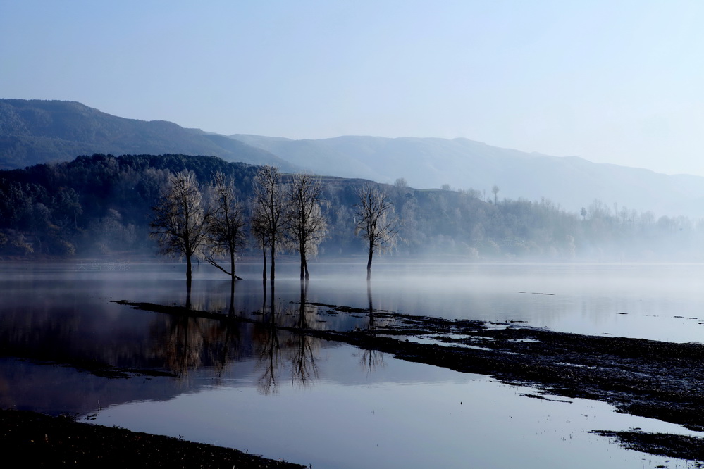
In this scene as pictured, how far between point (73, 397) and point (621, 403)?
57.2ft

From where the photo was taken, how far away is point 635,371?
2377cm

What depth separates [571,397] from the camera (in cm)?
1970

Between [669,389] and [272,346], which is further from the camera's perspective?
[272,346]

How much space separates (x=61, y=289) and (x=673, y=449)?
2567 inches

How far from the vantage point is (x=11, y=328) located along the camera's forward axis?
33531 mm

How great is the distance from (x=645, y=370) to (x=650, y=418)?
763 centimetres

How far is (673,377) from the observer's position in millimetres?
22562

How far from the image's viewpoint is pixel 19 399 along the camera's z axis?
59.7 ft

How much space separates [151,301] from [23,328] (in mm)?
17983

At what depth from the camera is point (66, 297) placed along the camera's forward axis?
54656mm

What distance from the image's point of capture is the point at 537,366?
24.4m

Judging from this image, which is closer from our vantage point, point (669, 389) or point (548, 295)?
point (669, 389)

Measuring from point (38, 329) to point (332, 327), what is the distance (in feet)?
55.8

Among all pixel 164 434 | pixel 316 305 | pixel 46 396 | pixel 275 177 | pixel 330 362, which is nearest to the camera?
pixel 164 434

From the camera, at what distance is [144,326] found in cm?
3550

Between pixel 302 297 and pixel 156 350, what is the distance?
30.8 metres

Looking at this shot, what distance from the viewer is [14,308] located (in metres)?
43.6

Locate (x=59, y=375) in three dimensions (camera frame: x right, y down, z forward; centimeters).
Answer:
(-1075, 520, 2161)

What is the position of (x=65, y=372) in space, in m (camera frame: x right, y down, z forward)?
(-10.84, 5.21, 22.20)

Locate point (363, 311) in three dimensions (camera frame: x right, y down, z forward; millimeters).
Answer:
(946, 6093, 46406)

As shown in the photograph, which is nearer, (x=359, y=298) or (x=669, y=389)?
(x=669, y=389)

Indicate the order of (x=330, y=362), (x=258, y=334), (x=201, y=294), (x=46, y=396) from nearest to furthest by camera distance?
1. (x=46, y=396)
2. (x=330, y=362)
3. (x=258, y=334)
4. (x=201, y=294)
